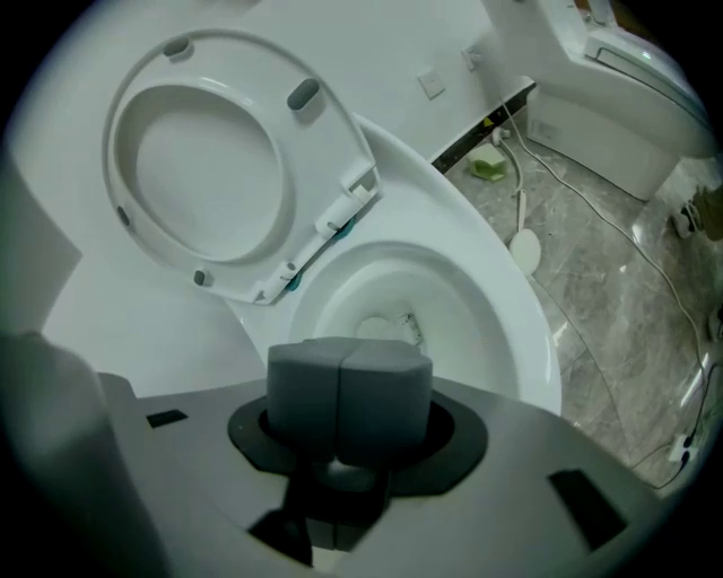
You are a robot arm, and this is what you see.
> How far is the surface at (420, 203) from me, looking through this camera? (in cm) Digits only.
18.2
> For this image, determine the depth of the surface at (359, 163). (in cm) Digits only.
18.0
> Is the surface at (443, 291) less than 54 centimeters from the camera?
Yes
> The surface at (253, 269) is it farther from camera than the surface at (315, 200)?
Yes
